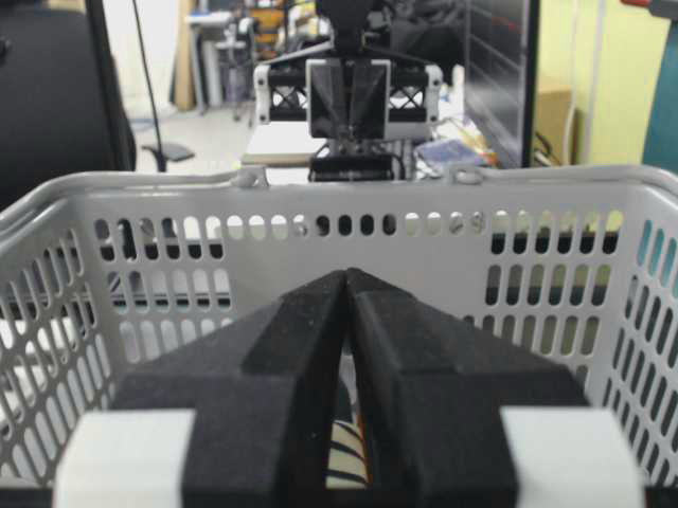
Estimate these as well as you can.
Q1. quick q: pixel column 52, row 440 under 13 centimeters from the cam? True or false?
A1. false

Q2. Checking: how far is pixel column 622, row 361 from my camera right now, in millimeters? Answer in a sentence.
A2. Looking through the camera, pixel column 622, row 361 is about 379 millimeters away.

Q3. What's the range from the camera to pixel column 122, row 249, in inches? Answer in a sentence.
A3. From where the picture was taken, pixel column 122, row 249 is about 15.1 inches away.

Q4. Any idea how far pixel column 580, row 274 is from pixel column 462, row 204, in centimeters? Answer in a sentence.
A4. A straight line from pixel column 580, row 274 to pixel column 462, row 204 would be 8.6 centimeters long.

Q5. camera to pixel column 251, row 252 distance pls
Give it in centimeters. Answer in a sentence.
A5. Relative to the camera, pixel column 251, row 252 sits at a depth of 38.1 centimeters.

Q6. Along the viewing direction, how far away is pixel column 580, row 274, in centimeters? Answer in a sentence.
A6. The camera is separated from pixel column 580, row 274 by 39.1 centimeters.

